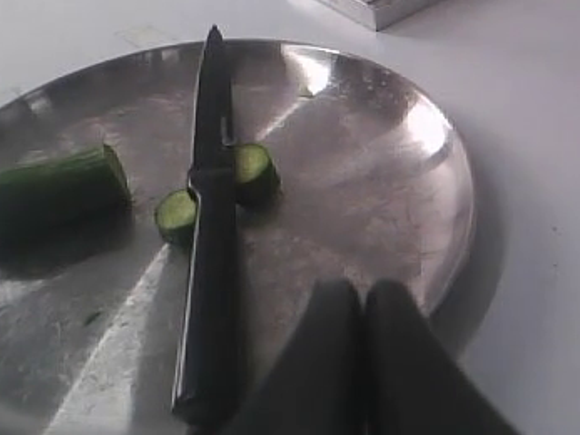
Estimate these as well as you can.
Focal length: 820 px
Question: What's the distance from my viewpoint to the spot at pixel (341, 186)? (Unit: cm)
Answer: 37.6 cm

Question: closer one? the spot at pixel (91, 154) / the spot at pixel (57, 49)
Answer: the spot at pixel (91, 154)

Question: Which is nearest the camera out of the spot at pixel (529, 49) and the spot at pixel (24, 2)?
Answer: the spot at pixel (529, 49)

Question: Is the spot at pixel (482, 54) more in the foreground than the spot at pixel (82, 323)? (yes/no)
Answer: no

